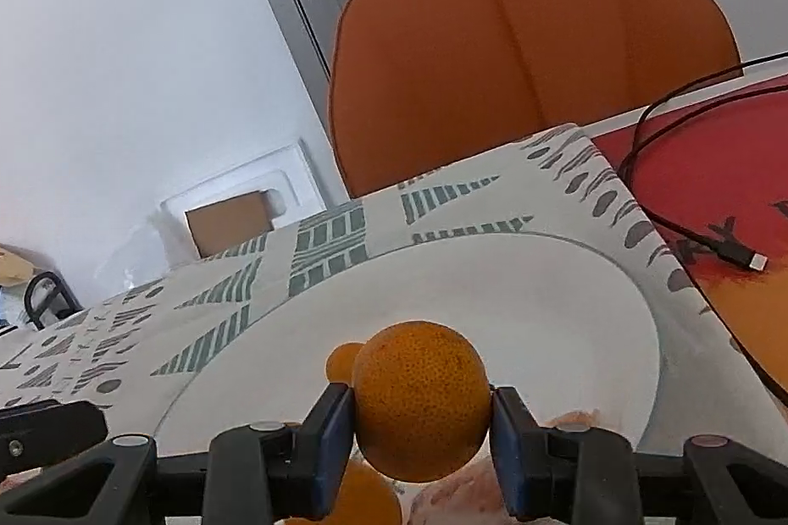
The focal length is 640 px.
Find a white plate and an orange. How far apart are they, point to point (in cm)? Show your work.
White plate: pixel (560, 324), depth ≈ 24.2 cm
Orange: pixel (424, 397), depth ≈ 12.1 cm
Difference across the image ≈ 5.3 cm
Depth difference = 24.2 − 12.1 = 12.1 cm
Straight-line distance = √(difference across the image² + depth difference²) = √(5.3² + 12.1²) = 13.2 cm
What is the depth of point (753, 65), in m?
0.503
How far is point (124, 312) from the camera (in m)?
0.489
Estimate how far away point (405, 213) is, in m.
0.442
